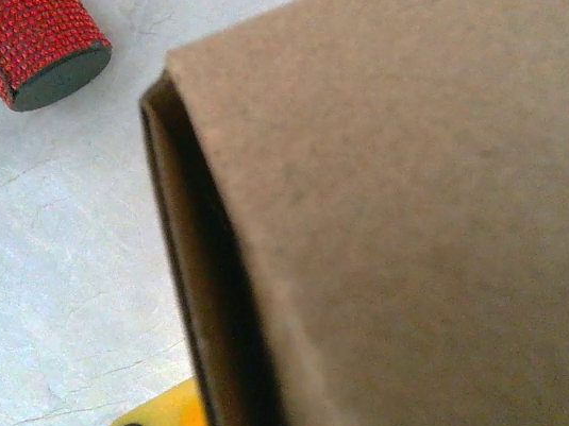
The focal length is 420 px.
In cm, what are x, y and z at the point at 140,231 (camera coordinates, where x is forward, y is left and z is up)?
(16.8, 5.8, -0.7)

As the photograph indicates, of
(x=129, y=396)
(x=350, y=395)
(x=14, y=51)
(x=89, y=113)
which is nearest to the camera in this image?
(x=350, y=395)

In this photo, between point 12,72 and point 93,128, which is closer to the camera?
point 12,72

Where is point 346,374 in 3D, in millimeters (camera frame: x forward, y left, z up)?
(25, -4, -10)

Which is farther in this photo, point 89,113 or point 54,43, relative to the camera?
point 89,113

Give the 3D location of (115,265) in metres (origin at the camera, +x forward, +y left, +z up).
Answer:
(0.170, 0.070, -0.021)

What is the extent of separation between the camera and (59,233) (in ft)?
0.541

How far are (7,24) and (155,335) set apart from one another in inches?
4.88

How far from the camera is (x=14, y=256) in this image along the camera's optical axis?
164mm

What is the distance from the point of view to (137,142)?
0.162m

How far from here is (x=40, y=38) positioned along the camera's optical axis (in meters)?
0.120

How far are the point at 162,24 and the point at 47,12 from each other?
4.4 centimetres

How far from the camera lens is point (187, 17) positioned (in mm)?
157

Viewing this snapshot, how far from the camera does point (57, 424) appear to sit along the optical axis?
0.586ft

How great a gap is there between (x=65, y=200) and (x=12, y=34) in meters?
0.065

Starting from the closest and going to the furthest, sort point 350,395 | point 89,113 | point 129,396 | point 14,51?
point 350,395 → point 14,51 → point 89,113 → point 129,396

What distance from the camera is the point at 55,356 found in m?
0.173

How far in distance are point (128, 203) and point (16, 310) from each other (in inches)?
2.58

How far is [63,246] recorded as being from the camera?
16.6 cm

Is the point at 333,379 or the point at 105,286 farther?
the point at 105,286

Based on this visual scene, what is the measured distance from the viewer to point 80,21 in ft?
0.422

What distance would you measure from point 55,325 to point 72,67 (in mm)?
106
